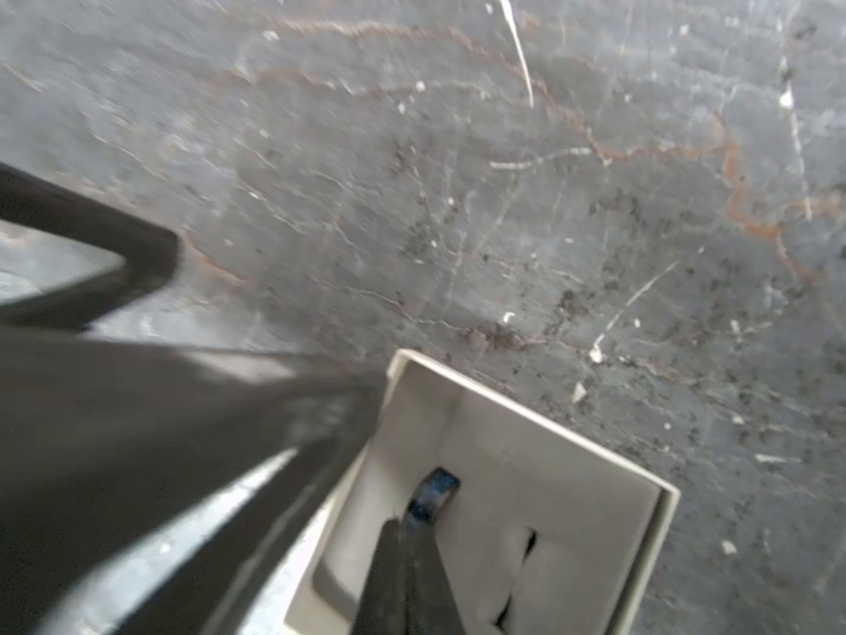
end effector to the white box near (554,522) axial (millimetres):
16
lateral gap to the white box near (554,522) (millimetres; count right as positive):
38
